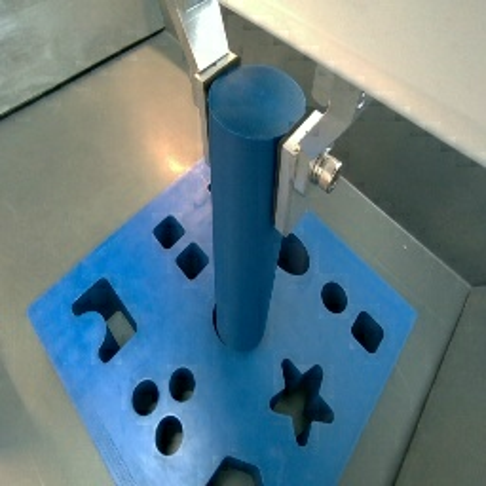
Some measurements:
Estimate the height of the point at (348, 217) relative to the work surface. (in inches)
0.0in.
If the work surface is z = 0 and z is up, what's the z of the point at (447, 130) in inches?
9.1in.
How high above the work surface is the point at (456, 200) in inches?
2.1in.
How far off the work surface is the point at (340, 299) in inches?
1.6in.
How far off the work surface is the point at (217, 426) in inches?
2.0in.
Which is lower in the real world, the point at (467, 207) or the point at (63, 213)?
The point at (63, 213).
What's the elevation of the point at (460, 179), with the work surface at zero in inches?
2.8in.
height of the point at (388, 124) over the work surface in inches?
2.8in.
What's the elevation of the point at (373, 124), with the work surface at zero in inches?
2.5in.
